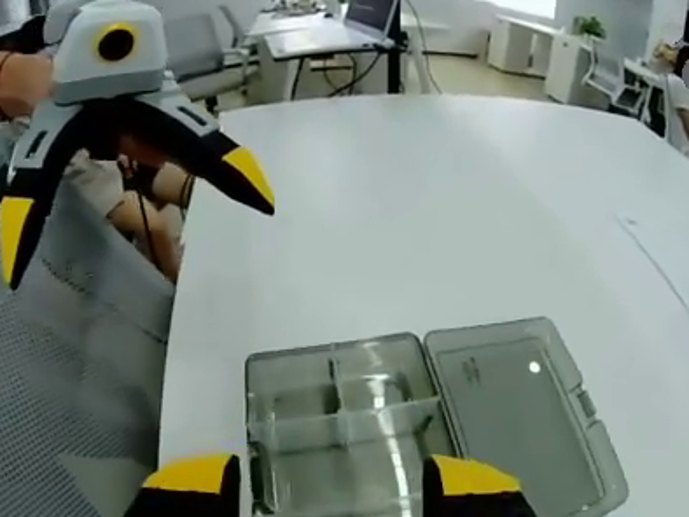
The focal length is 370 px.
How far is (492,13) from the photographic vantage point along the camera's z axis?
3.977 m

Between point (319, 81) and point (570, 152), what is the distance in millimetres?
2631

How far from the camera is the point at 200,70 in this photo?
2338 millimetres

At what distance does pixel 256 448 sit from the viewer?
187 millimetres

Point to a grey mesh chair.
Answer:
(34, 444)

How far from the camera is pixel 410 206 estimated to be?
43.4cm

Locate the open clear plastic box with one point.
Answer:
[334,470]

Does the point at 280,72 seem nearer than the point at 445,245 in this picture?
No

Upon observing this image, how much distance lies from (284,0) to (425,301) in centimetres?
383.6

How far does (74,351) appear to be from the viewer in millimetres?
218

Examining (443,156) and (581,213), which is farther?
(443,156)

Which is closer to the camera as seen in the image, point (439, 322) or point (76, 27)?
point (76, 27)

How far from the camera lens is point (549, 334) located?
25.8 centimetres

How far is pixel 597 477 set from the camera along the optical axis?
174mm

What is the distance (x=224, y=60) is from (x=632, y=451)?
9.924ft

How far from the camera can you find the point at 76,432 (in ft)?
0.609

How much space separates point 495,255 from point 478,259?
0.072ft

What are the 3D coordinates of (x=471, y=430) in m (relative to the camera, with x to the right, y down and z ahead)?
(0.082, 0.108, 0.207)

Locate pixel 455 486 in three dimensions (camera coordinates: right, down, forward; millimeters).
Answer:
(29, 57, 78)
